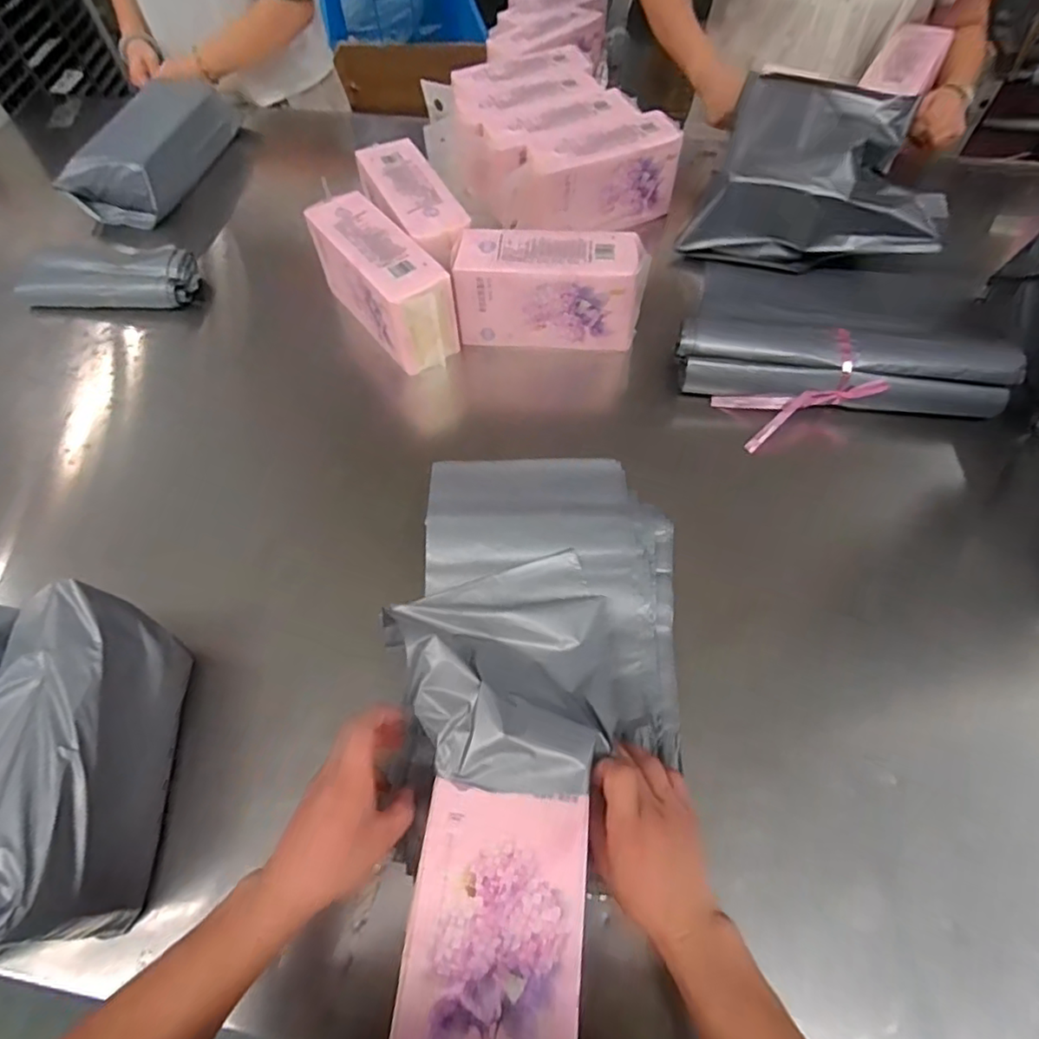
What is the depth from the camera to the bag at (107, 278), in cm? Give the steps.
Edges: (17, 283), (201, 282)
True span across the line of sight ~ 28.9 cm
Span in pixels = sqrt((201 - 17)**2 + (283 - 282)**2) = 184 px
Focal length ~ 590 px
Depth = focal length * true span / span in pixels = 590 * 28.9 / 184 = 92.7 cm
